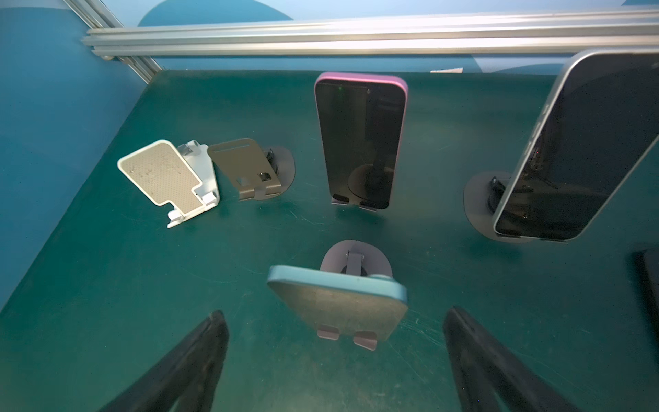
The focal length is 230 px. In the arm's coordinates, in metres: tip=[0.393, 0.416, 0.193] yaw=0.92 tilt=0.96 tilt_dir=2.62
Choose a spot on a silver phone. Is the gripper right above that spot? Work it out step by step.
Silver phone: at (570, 149)
Spot straight below the gripper: (358, 319)
Gap right in the image ≈ 0.169 m
Gap up in the image ≈ 0.103 m
Image right, in the arm's axes = (cos(yaw), sin(yaw)) = (cos(0.92), sin(0.92)) = (0.606, 0.796)
Image up, in the arm's axes = (-sin(yaw), cos(yaw)) = (-0.796, 0.606)
Move = gap right × image right + gap up × image up = 0.169 × (0.606, 0.796) + 0.103 × (-0.796, 0.606) = (0.020, 0.197) m
Goal = tip + move = (0.393, 0.416) + (0.020, 0.197) = (0.413, 0.613) m
Distance to move = √(0.020² + 0.197²) = 0.198 m
Lined up (within 0.02 m)? 0.198 ≥ 0.02, so no
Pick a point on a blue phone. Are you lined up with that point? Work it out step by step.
Blue phone: at (339, 303)
Spot straight below the gripper: (358, 319)
Gap right in the image ≈ 0.001 m
Gap up in the image ≈ 0.007 m
Image right, in the arm's axes = (cos(yaw), sin(yaw)) = (cos(0.92), sin(0.92)) = (0.606, 0.796)
Image up, in the arm's axes = (-sin(yaw), cos(yaw)) = (-0.796, 0.606)
Move = gap right × image right + gap up × image up = 0.001 × (0.606, 0.796) + 0.007 × (-0.796, 0.606) = (-0.005, 0.005) m
Goal = tip + move = (0.393, 0.416) + (-0.005, 0.005) = (0.388, 0.421) m
Distance to move = √((-0.005)² + 0.005²) = 0.007 m
Lined up (within 0.02 m)? 0.007 < 0.02, so yes
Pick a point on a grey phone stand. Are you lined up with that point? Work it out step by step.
Grey phone stand: at (356, 260)
Spot straight below the gripper: (358, 319)
Gap right in the image ≈ 0.003 m
Gap up in the image ≈ 0.054 m
Image right, in the arm's axes = (cos(yaw), sin(yaw)) = (cos(0.92), sin(0.92)) = (0.606, 0.796)
Image up, in the arm's axes = (-sin(yaw), cos(yaw)) = (-0.796, 0.606)
Move = gap right × image right + gap up × image up = 0.003 × (0.606, 0.796) + 0.054 × (-0.796, 0.606) = (-0.041, 0.035) m
Goal = tip + move = (0.393, 0.416) + (-0.041, 0.035) = (0.352, 0.451) m
Distance to move = √((-0.041)² + 0.035²) = 0.054 m
Lined up (within 0.02 m)? 0.054 ≥ 0.02, so no
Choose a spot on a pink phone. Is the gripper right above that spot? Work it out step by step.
Pink phone: at (359, 142)
Spot straight below the gripper: (358, 319)
Gap right in the image ≈ 0.017 m
Gap up in the image ≈ 0.130 m
Image right, in the arm's axes = (cos(yaw), sin(yaw)) = (cos(0.92), sin(0.92)) = (0.606, 0.796)
Image up, in the arm's axes = (-sin(yaw), cos(yaw)) = (-0.796, 0.606)
Move = gap right × image right + gap up × image up = 0.017 × (0.606, 0.796) + 0.130 × (-0.796, 0.606) = (-0.093, 0.092) m
Goal = tip + move = (0.393, 0.416) + (-0.093, 0.092) = (0.300, 0.508) m
Distance to move = √((-0.093)² + 0.092²) = 0.131 m
Lined up (within 0.02 m)? 0.131 ≥ 0.02, so no
